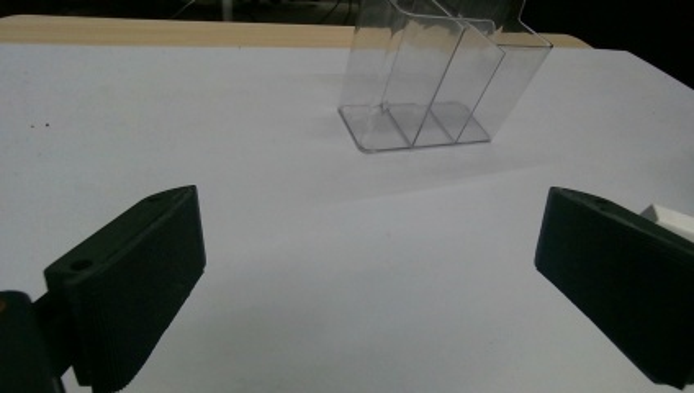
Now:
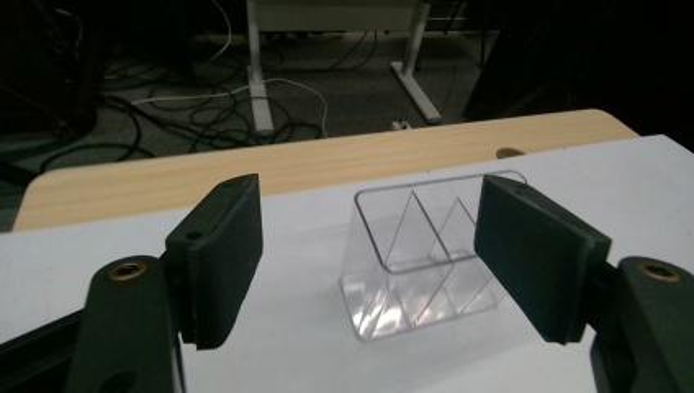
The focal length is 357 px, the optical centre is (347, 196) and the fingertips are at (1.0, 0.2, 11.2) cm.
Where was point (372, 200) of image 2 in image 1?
out of view
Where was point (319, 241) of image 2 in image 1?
[318, 83]
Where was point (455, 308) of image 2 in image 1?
[452, 137]
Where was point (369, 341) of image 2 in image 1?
[371, 152]
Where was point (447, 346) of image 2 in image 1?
[446, 164]
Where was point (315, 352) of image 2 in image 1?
[318, 156]
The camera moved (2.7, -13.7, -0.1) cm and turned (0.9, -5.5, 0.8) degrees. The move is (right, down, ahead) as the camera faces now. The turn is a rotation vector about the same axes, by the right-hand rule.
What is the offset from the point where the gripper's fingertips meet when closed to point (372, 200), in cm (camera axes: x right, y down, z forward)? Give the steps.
Match in image 1: out of view, so can't triangulate
Depth ≈ 23.1 cm
Right of the camera = (x − centre x) × depth / focal length = (372 − 347) × 23.1 / 357 = 1.6 cm
Down from the camera = (y − centre y) × depth / focal length = (200 − 196) × 23.1 / 357 = 0.3 cm
From the fingertips = (right, down, depth) − fingertips = (1.6, 0.3, 23.1) − (1.0, 0.2, 11.2) = (0.6, 0.1, 11.9) cm
If I closed now, would that point be between the fingertips? no
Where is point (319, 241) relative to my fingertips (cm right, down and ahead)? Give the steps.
Match in image 1: (318, 83)
Lens distortion: small
Without the rotation = (318, 83) rotated by (-0.9, 5.5, -0.8) degrees = (351, 90)
Shift in y = 90 − 241 = -151 px
Pixels from centre = 90 − 196 = -106 px
Depth = (focal length × move down − pixels from centre × move ahead) / shift = (357 × (-13.7) − (-106) × (-0.1)) / (-151) = (-4890.9 − 10.6) / (-151) = -4901.5 / (-151) = 32.5 cm
Right of the camera = (x − centre x) × depth / focal length = (319 − 347) × 32.5 / 357 = -2.5 cm
Down from the camera = (y − centre y) × depth / focal length = (241 − 196) × 32.5 / 357 = 4.1 cm
From the fingertips = (right, down, depth) − fingertips = (-2.5, 4.1, 32.5) − (1.0, 0.2, 11.2) = (-3.5, 3.9, 21.3) cm
If I closed now, would that point be between the fingertips? no
